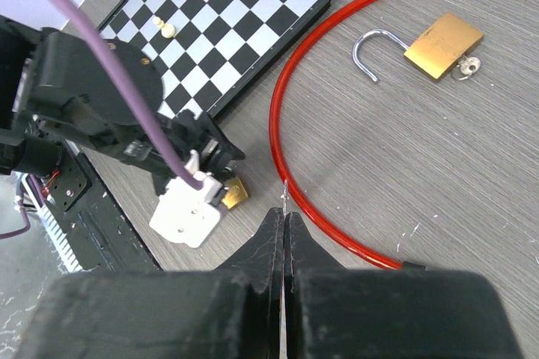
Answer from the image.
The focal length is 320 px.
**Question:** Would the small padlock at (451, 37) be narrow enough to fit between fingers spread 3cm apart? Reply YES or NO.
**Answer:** NO

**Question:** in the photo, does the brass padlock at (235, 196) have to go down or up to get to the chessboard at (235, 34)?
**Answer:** up

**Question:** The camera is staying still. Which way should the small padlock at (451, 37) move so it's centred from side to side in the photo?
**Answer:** left

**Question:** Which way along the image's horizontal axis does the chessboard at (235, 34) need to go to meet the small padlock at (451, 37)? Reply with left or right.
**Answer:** right

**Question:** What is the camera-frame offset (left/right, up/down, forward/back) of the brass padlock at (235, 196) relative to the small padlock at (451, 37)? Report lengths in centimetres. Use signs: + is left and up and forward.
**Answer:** 24.6, -17.6, 5.9

